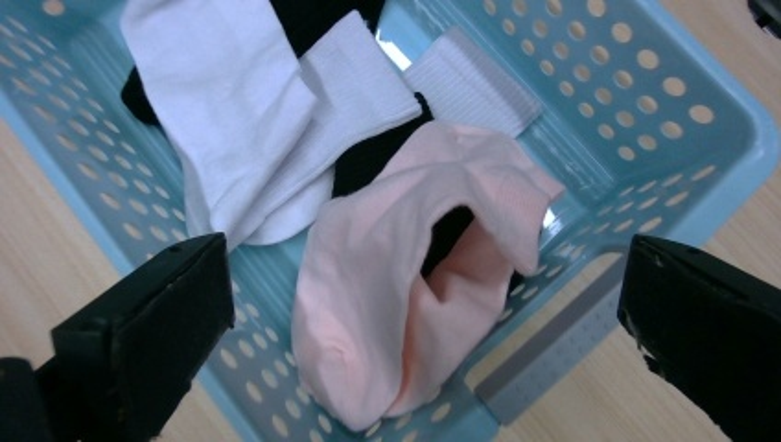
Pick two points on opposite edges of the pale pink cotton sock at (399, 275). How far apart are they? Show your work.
True span ≈ 14.8 cm
Edges: (306, 383), (516, 142)
Span in pixels = √((516 − 306)² + (383 − 142)²) = 320 px
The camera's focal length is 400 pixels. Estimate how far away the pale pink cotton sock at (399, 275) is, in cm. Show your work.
Distance from the camera = focal length × true span ÷ span in pixels = 400 × 14.8 ÷ 320 = 18.5 cm
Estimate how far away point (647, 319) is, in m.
0.080
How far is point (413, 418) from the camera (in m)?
0.150
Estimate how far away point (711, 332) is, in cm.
6.6
